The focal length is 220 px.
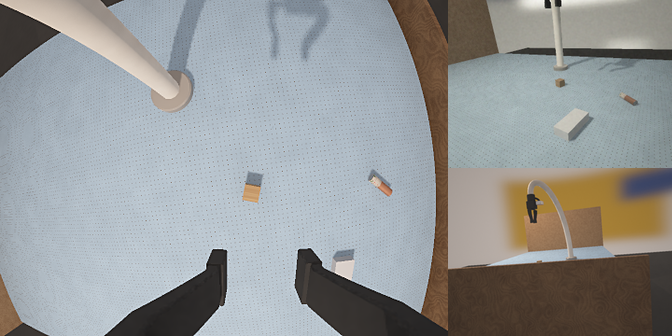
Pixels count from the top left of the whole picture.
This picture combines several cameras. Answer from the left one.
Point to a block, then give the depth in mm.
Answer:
[251, 192], 397 mm

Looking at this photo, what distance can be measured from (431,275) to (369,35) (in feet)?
2.304

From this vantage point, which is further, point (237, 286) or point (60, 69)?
point (60, 69)

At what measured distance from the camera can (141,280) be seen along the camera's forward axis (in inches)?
18.13

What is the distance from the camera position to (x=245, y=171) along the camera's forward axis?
427mm

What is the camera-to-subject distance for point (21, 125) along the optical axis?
0.508 metres

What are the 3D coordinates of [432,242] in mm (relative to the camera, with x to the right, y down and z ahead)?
(546, 199, 372)

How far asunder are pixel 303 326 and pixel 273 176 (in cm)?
38.7

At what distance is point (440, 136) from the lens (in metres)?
0.364

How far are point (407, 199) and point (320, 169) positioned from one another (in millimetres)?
244

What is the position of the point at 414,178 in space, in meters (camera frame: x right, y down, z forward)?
(0.445, 0.023, 0.380)

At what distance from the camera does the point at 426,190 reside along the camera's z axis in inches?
14.79

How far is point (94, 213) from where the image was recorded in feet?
1.545

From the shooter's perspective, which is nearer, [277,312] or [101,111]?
[277,312]

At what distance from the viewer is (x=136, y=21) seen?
452 mm

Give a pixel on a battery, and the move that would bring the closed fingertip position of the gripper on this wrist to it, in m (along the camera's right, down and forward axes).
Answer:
(380, 185), offset (0.301, -0.023, 0.259)

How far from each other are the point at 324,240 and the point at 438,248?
395 mm

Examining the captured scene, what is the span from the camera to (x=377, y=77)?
0.388 meters
